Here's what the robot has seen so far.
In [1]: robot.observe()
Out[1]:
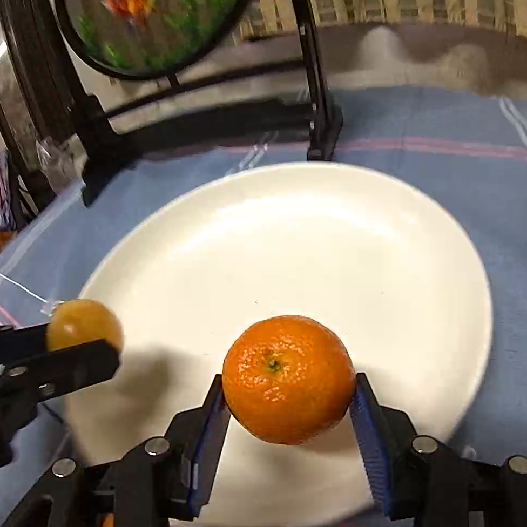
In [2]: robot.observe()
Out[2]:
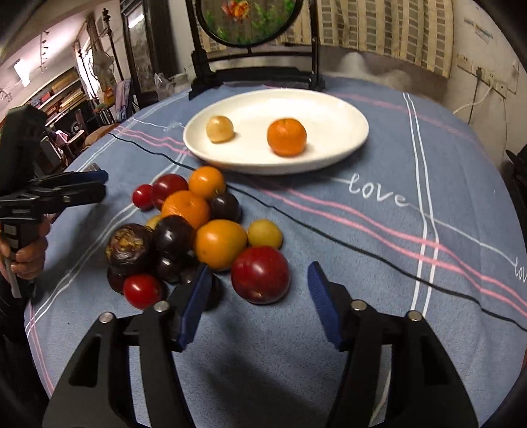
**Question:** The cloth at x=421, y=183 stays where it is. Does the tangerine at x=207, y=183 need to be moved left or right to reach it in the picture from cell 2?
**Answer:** right

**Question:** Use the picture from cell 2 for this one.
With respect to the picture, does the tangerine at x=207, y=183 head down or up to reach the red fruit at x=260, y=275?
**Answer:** down

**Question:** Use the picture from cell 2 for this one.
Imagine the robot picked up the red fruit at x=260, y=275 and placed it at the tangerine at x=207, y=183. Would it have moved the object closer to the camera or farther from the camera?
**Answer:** farther

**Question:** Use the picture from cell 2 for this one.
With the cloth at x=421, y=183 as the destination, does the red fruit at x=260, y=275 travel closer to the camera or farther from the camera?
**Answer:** farther

